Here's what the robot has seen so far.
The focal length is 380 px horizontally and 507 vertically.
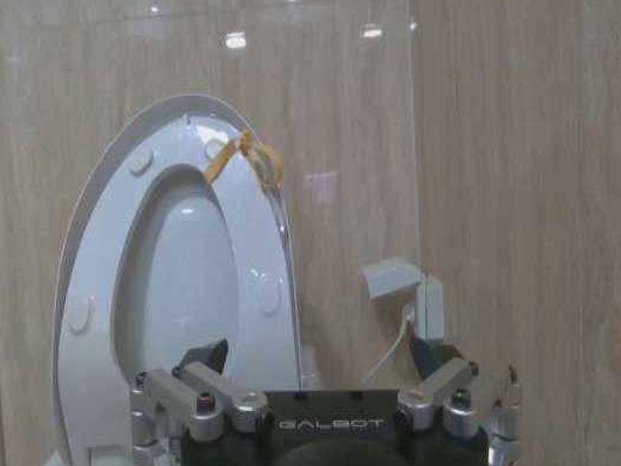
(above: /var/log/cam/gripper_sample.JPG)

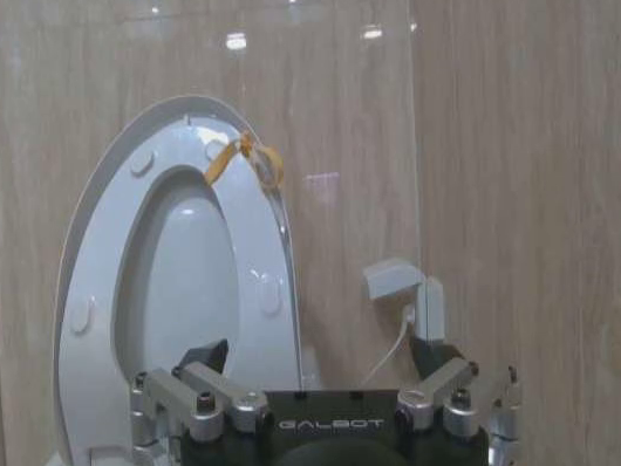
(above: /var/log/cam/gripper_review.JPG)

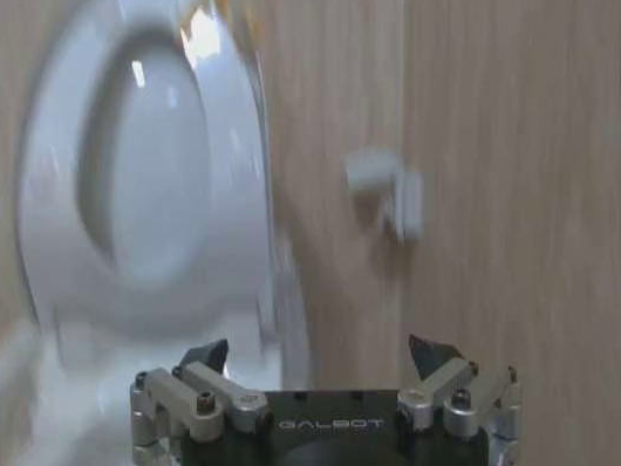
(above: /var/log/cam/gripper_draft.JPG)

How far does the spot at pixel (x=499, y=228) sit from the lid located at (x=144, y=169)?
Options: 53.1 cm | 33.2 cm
53.1 cm
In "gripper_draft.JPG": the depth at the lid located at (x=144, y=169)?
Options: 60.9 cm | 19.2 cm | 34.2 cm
60.9 cm
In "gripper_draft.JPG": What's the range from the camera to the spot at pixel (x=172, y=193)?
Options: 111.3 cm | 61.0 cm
61.0 cm
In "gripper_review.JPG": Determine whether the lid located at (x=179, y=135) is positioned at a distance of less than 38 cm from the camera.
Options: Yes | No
No
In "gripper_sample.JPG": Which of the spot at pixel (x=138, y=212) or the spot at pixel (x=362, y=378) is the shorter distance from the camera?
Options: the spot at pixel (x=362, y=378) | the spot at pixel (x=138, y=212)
the spot at pixel (x=138, y=212)
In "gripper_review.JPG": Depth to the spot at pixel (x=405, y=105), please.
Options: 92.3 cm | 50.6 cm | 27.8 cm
92.3 cm
